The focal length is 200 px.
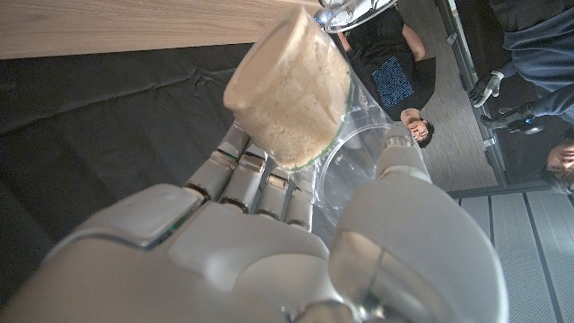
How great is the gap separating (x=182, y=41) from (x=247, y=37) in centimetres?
21.5

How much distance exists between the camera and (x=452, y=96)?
1.67 metres

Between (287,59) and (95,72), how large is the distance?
1.742 ft

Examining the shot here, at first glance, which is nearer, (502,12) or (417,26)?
(502,12)

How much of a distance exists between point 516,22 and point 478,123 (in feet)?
2.92

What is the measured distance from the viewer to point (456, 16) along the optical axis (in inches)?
55.71

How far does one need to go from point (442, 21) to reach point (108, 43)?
2.04 m

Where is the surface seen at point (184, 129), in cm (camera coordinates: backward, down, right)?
(-49.0, -8.8, -26.1)

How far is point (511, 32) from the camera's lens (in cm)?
100.9

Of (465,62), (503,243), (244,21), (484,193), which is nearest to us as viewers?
(244,21)

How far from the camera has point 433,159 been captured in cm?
197.5

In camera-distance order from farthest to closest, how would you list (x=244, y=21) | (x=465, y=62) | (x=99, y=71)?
(x=465, y=62), (x=244, y=21), (x=99, y=71)

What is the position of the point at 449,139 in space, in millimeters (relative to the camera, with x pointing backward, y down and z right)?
(-1825, -246, 1460)

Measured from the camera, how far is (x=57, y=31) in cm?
33.0

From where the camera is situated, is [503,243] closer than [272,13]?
No

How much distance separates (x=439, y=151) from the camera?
6.288 ft

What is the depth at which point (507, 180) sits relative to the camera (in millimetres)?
1694

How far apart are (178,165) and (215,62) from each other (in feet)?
0.98

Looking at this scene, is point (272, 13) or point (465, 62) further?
point (465, 62)

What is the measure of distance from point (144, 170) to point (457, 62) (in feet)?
6.86

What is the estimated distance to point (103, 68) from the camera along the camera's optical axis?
41.3 cm

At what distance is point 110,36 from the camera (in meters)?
0.39

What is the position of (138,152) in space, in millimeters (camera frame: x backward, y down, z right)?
(-427, -33, -325)
